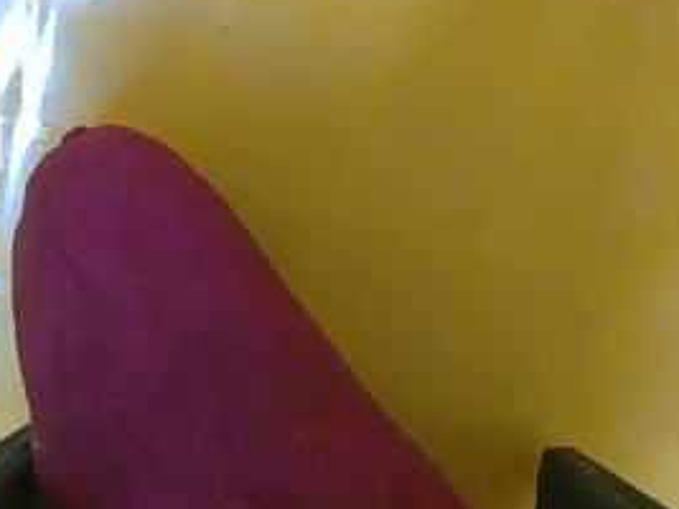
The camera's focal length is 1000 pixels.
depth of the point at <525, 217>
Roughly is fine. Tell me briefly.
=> Depth: 137 mm.
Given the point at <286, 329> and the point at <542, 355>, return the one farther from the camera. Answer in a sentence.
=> That's the point at <542, 355>.
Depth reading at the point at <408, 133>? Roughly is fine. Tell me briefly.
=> Maybe 133 mm.
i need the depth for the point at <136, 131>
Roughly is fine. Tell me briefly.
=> Around 126 mm.
